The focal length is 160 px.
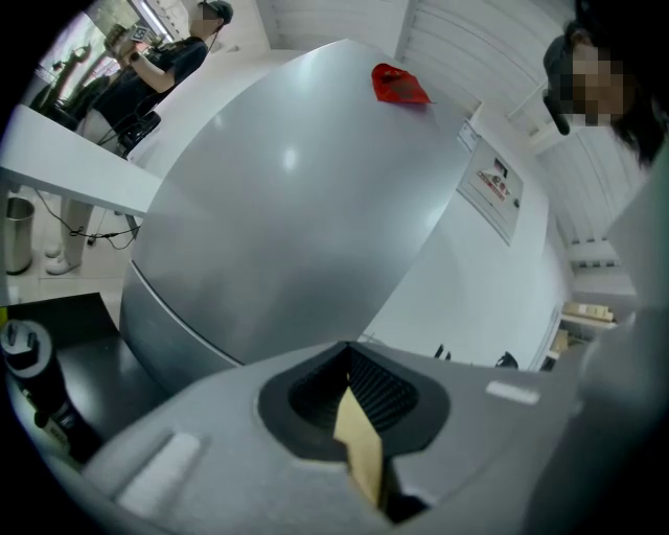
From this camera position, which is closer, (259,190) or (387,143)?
(259,190)

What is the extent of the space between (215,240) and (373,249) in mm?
265

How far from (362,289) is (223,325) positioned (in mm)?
252

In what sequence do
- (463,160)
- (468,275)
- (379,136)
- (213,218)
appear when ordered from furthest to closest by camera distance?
(468,275) → (463,160) → (379,136) → (213,218)

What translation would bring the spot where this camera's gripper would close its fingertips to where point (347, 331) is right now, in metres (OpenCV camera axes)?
(0.010, 0.067, 0.161)

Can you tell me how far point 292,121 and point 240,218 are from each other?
193mm

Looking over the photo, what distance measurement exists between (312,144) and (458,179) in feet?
1.07

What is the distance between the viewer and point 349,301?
266 mm

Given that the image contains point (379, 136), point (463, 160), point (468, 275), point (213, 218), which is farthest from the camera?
point (468, 275)

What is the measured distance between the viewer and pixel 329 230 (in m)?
0.25

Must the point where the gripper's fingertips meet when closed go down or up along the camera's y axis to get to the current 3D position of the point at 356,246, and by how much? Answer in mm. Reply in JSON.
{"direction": "up", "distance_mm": 85}

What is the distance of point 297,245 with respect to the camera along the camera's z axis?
24.2cm

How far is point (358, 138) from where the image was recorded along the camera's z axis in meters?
0.24

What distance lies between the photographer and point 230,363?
0.23 meters

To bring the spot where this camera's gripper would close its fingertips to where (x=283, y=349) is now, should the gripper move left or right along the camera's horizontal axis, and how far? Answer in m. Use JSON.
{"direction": "left", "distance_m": 0.104}

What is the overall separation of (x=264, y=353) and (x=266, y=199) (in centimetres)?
26.5

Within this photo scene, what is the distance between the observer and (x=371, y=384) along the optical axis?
0.08 m

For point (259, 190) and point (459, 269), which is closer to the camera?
point (259, 190)

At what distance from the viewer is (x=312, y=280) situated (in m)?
0.25

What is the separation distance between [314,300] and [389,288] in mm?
136

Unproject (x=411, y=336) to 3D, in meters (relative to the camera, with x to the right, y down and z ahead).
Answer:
(0.303, 0.297, 0.582)

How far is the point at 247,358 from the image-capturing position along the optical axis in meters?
0.24

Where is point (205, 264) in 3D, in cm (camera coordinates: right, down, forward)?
(-21.9, 0.0, 21.7)

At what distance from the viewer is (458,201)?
22.84 inches

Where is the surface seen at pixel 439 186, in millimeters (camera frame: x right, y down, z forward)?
(215, -166, 279)

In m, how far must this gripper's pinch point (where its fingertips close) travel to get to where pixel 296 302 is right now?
0.16

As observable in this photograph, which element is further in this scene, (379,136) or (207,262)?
(379,136)
